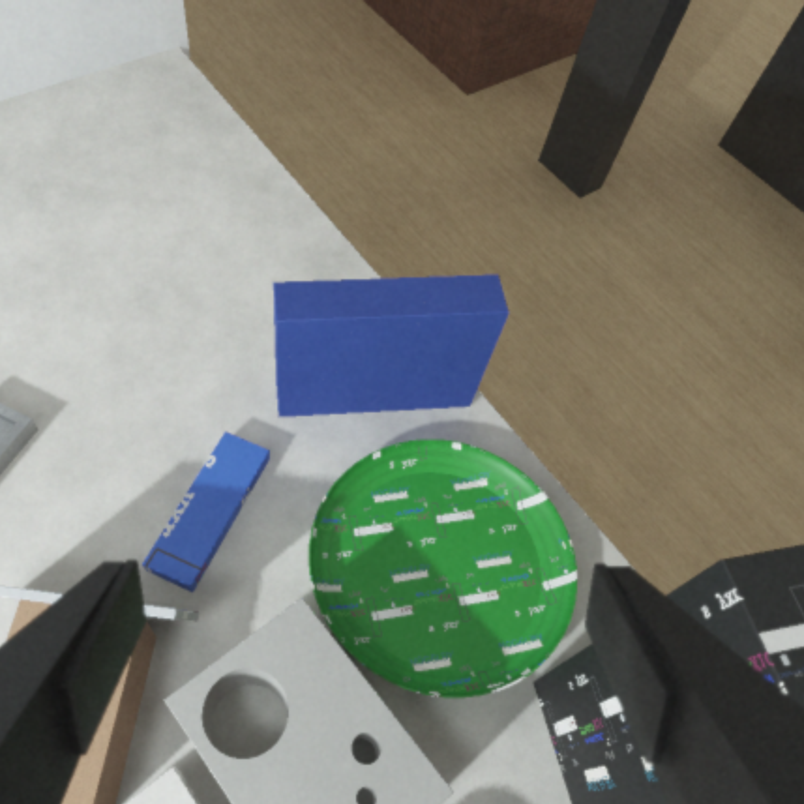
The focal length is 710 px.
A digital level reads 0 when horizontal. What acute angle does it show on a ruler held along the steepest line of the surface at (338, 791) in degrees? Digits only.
0
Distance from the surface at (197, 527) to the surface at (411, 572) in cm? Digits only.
14.8
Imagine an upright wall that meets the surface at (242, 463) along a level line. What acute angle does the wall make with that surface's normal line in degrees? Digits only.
0
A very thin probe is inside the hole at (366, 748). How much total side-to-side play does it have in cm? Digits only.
1.6
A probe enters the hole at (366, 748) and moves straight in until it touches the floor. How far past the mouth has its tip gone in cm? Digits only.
2.8
